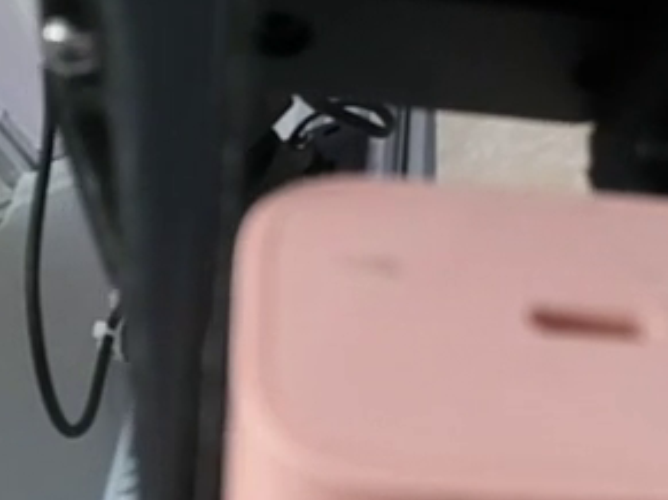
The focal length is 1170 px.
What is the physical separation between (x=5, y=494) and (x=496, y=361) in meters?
0.540

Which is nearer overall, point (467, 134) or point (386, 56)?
point (386, 56)

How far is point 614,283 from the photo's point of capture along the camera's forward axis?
0.234 feet

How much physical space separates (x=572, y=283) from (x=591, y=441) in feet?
0.046

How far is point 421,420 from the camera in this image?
60 mm

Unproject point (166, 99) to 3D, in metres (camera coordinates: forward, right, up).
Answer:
(0.078, -0.011, 0.010)

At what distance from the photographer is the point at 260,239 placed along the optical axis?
71 millimetres

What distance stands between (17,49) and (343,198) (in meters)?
0.728

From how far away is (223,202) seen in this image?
0.255 ft

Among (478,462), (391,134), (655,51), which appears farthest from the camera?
(391,134)

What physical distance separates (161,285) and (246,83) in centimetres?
1.6

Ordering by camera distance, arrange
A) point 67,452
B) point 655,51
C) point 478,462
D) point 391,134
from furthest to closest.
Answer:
point 391,134, point 67,452, point 655,51, point 478,462

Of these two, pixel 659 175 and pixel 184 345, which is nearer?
pixel 184 345

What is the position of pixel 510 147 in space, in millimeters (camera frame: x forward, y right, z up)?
(553, 84, 49)

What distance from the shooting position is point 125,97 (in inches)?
3.12

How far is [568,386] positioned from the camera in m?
0.063

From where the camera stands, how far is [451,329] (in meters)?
0.066

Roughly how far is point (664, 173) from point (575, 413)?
0.068m

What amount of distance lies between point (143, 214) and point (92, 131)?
0.041 metres

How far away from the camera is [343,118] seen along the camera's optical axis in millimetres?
602

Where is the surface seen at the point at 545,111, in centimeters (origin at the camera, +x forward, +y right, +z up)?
(14.4, 2.6, 1.7)

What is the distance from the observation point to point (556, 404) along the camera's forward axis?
0.202 feet
